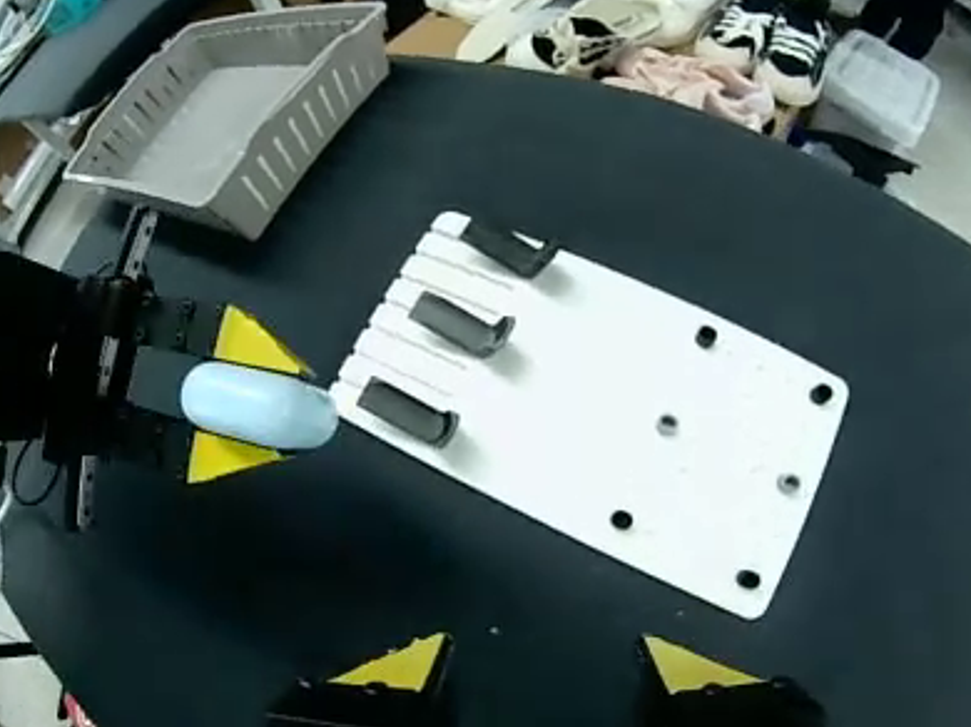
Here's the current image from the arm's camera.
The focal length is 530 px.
I'm curious how wide the white board at 603,422 is. [inches] -> About 6.1 inches
Measure the white board at 603,422 to the basket at 217,128, straight line. [inches] -> About 20.7 inches
Which is the more faraway one, the white board at 603,422 or the basket at 217,128? -> The basket
